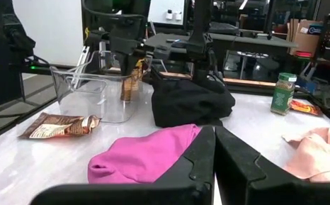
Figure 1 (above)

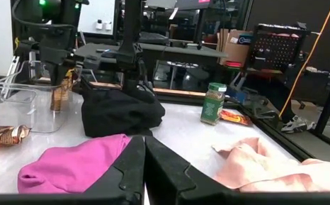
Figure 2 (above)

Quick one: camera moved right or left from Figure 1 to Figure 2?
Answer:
right
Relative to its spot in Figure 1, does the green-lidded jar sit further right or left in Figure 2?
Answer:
left
